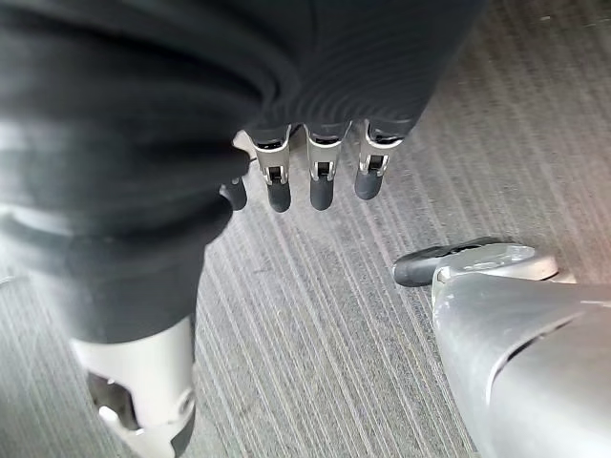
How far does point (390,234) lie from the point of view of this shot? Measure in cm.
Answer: 60
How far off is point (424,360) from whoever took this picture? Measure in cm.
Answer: 62
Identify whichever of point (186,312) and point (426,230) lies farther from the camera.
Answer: point (426,230)
